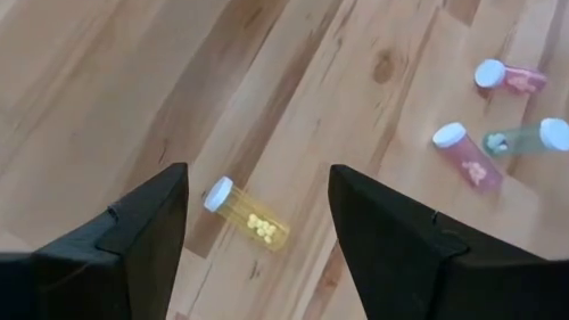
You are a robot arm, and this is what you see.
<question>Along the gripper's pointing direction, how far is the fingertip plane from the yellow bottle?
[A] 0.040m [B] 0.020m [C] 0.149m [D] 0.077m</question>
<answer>C</answer>
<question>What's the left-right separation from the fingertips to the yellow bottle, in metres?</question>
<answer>left 0.014m</answer>
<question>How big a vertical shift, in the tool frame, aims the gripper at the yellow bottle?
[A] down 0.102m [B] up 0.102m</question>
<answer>A</answer>
